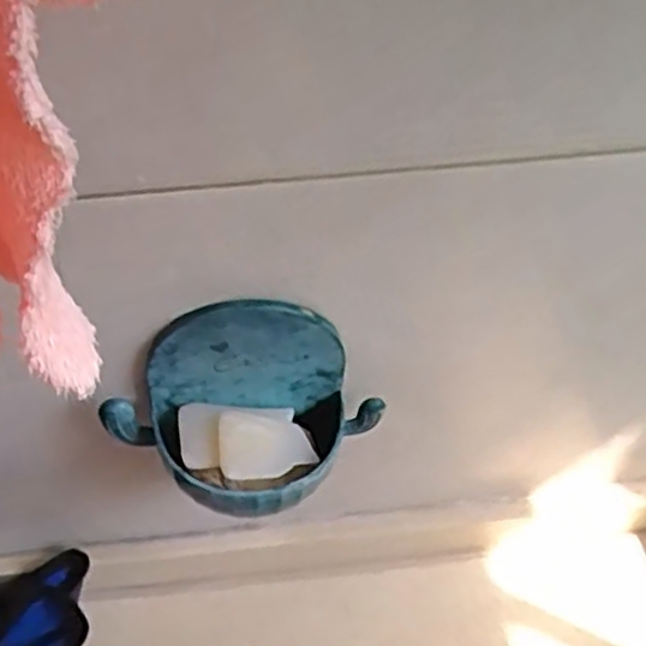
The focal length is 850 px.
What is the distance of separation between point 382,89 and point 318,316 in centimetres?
11.3

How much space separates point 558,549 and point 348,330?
0.900 ft

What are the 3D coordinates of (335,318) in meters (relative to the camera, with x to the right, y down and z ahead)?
(0.005, -0.002, 0.382)

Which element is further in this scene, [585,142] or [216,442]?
[216,442]

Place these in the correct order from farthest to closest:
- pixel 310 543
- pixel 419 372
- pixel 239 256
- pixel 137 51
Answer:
pixel 310 543
pixel 419 372
pixel 239 256
pixel 137 51

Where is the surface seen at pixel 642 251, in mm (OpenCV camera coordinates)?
(137, -30, 371)

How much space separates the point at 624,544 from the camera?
567 mm

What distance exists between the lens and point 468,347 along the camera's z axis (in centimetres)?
41.0

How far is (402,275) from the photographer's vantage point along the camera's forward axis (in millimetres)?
367

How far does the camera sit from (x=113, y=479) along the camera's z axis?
0.464 metres

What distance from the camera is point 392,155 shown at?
314 mm

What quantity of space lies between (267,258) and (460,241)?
0.264 feet

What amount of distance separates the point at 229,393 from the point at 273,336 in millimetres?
44

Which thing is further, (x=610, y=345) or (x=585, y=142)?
(x=610, y=345)

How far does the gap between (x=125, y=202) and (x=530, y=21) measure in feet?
0.506

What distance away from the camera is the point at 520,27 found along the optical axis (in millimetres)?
282

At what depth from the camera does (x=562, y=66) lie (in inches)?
11.68

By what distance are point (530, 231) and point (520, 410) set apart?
142 millimetres

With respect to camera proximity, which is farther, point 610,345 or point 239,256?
point 610,345

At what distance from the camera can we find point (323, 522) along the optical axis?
53.4cm

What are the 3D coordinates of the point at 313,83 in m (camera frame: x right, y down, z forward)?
(-0.003, -0.080, 0.285)

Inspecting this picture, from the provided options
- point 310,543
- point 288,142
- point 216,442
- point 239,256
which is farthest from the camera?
point 310,543

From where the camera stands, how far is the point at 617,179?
34.0 centimetres
